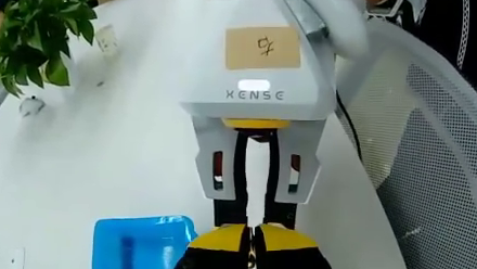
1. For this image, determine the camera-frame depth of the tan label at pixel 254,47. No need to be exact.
8 centimetres.
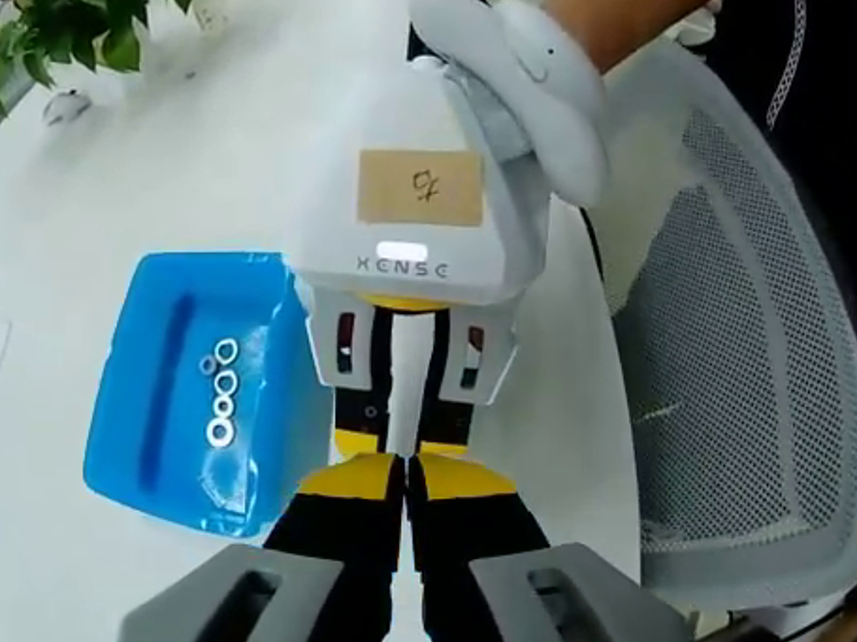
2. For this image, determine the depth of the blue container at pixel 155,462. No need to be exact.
21 centimetres.
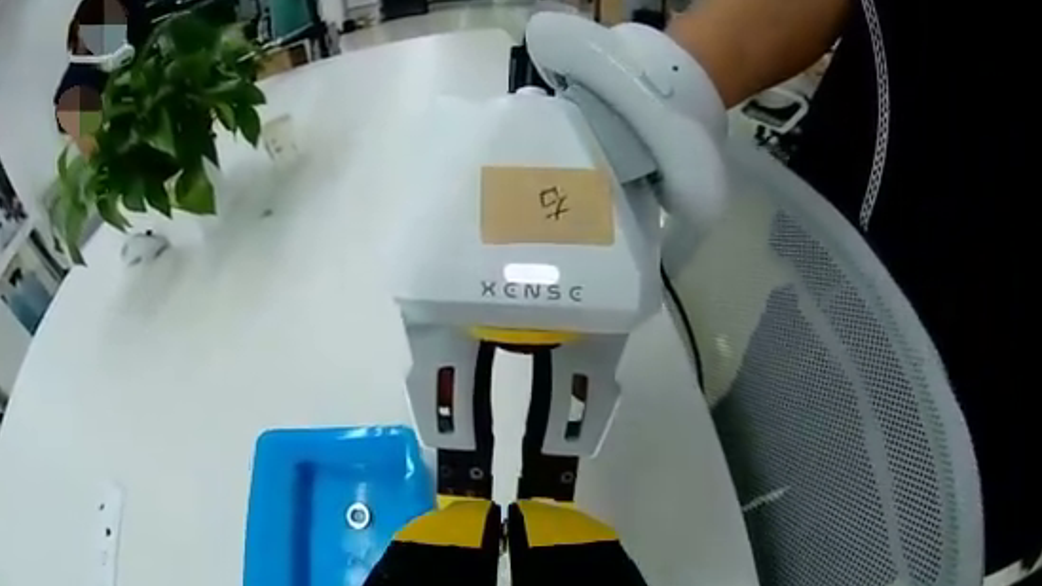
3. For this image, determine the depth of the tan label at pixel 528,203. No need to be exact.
8 centimetres.
